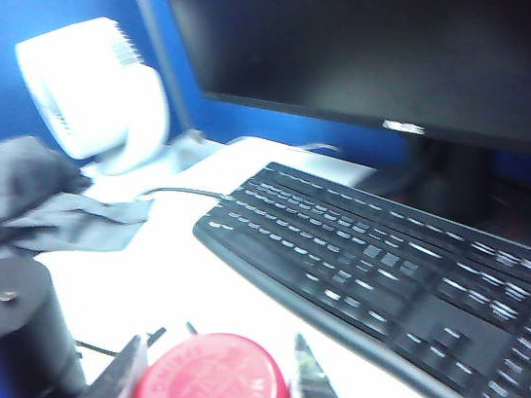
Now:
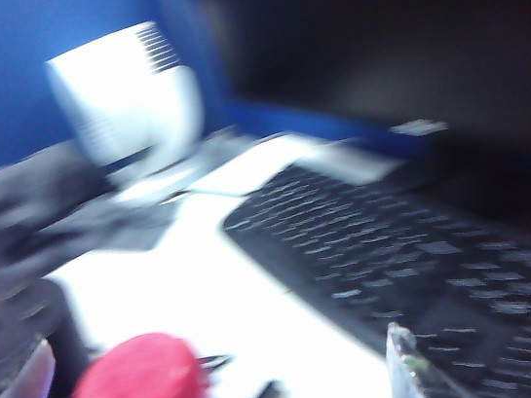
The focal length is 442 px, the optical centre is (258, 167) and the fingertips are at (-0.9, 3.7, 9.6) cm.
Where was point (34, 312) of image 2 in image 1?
[14, 295]
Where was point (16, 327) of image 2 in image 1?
out of view
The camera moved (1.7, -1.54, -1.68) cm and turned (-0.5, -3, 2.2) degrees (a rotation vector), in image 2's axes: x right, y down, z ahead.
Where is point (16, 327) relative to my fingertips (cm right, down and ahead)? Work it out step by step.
In image 1: out of view, so can't triangulate
Depth: about 22.0 cm
Right of the camera = (x - centre x) * depth / focal length = (16 - 258) * 22.0 / 442 = -12.0 cm
Down from the camera = (y - centre y) * depth / focal length = (327 - 167) * 22.0 / 442 = 8.0 cm
From the fingertips = (right, down, depth) - fingertips = (-12.0, 8.0, 22.0) - (-0.9, 3.7, 9.6) = (-11.1, 4.3, 12.4) cm
Would closing now pinch that exact spot? no
